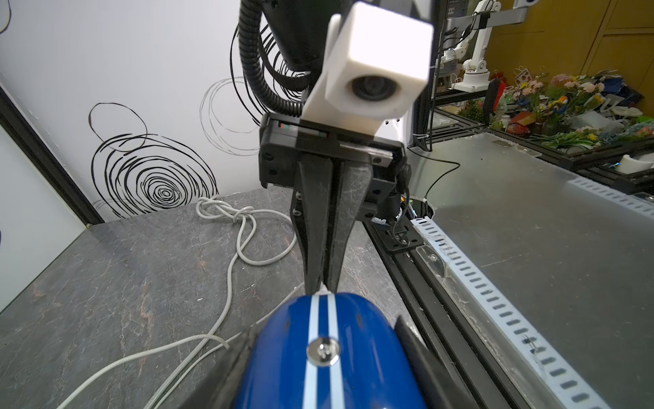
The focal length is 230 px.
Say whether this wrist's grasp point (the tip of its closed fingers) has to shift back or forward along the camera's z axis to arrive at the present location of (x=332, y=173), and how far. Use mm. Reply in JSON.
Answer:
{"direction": "forward", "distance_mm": 55}

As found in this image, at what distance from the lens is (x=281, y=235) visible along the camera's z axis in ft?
1.617

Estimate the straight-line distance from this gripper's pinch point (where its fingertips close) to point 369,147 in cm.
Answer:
11.5

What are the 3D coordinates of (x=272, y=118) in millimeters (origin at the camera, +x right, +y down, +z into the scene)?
(-34, -53, 148)

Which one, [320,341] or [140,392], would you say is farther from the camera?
[140,392]

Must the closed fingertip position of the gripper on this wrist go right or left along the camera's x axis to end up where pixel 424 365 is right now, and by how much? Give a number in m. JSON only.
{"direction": "right", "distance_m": 0.031}

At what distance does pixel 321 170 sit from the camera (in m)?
0.140

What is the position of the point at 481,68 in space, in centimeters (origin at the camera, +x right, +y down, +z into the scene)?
(73.3, -60.6, 106.9)

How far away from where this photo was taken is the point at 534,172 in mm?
551

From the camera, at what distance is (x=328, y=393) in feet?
0.197

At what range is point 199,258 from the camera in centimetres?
47.1

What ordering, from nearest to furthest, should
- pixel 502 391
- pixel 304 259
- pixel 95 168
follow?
1. pixel 304 259
2. pixel 502 391
3. pixel 95 168

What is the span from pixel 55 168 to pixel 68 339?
1.534 ft

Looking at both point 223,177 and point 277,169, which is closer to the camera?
point 277,169

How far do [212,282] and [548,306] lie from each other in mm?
515

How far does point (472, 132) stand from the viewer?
0.798 meters

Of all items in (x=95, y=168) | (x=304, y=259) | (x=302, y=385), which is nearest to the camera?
(x=302, y=385)

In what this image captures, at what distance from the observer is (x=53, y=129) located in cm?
56.6

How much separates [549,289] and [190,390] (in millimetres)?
443

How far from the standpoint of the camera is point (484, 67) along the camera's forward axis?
1.073m

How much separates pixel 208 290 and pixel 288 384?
40.3 centimetres

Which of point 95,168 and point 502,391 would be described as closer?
point 502,391

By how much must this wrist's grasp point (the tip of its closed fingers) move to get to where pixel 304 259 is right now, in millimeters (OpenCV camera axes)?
(-14, -18, 57)

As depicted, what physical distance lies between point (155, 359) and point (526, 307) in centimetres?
51.3

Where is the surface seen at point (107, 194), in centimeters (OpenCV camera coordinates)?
(-63.1, -3.3, 66.3)

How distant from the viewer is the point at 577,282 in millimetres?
325

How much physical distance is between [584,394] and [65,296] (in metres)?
0.789
